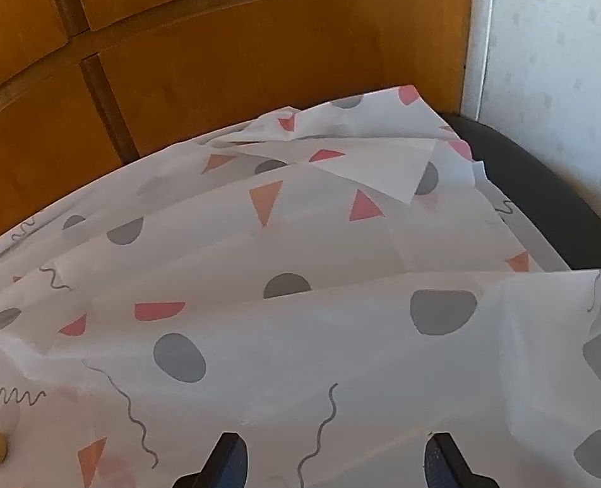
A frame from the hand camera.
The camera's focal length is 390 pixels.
Who's closer to the camera, the point at x=187, y=250 or the point at x=300, y=128? Tell me briefly. Closer: the point at x=187, y=250
Range to the point at x=271, y=180? Tell me briefly. Its depth is about 28.0 cm.
Which would the camera see as farther away: the point at x=438, y=194 or the point at x=265, y=339? Tell me briefly. The point at x=438, y=194 is deeper.
